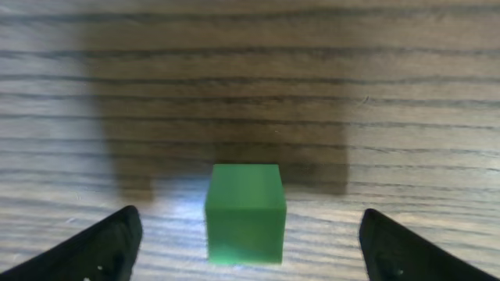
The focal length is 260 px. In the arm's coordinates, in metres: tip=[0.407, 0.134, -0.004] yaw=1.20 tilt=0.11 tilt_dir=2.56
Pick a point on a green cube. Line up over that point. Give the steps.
Green cube: at (244, 212)
Where the gripper would land: (249, 221)
Offset right in the picture ≈ -0.003 m
Offset up in the picture ≈ 0.015 m
Picture right, in the arm's axes = (cos(yaw), sin(yaw)) = (cos(1.20), sin(1.20)) = (0.362, 0.932)
Picture up, in the arm's axes = (-sin(yaw), cos(yaw)) = (-0.932, 0.362)
Move = offset right × picture right + offset up × picture up = -0.003 × (0.362, 0.932) + 0.015 × (-0.932, 0.362) = (-0.015, 0.003) m
Target = tip + move = (0.407, 0.134) + (-0.015, 0.003) = (0.392, 0.137) m
Distance to move = √((-0.015)² + 0.003²) = 0.015 m
Lined up before moving (within 0.02 m)? 0.015 < 0.02, so yes
